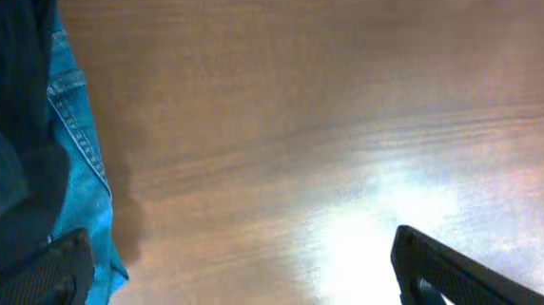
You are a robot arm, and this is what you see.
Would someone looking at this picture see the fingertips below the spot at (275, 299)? no
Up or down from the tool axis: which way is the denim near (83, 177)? down
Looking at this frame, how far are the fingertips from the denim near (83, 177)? 24.7 cm
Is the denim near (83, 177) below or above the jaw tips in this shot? above
